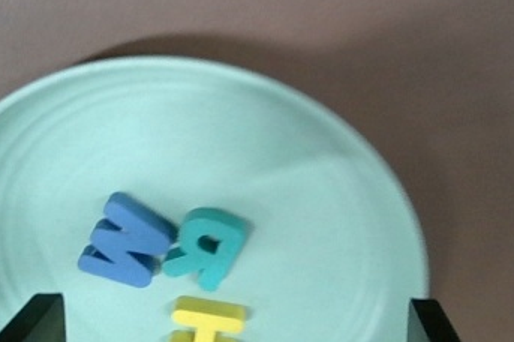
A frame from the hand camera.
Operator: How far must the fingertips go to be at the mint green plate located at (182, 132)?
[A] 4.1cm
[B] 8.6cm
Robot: [B] 8.6cm
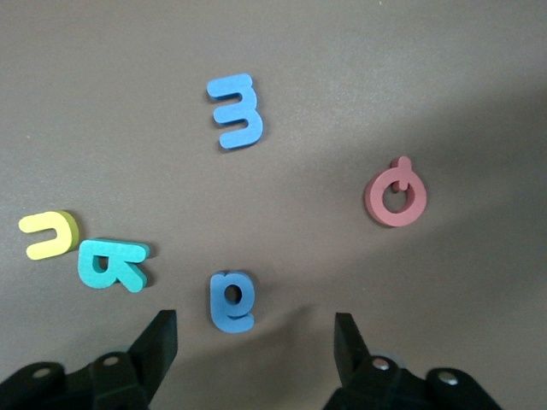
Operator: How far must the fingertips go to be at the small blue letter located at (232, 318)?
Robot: 2.2cm.
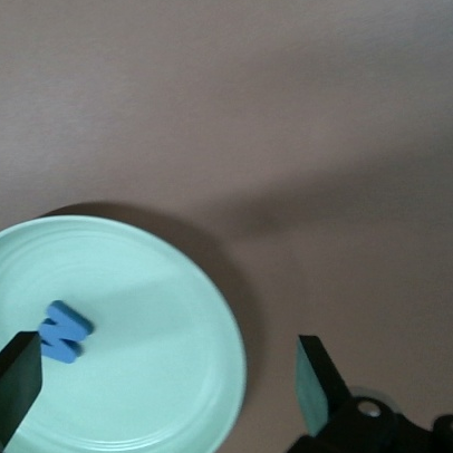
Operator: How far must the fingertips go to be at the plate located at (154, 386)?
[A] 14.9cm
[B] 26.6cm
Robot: [A] 14.9cm
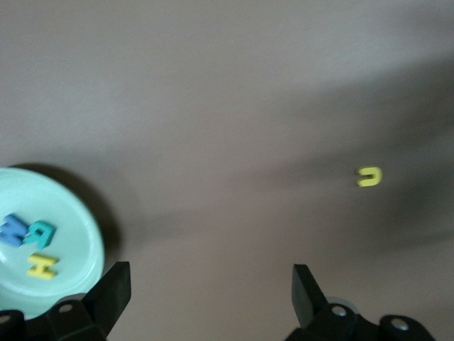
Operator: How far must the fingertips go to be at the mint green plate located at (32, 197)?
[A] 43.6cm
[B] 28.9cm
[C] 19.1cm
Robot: [B] 28.9cm
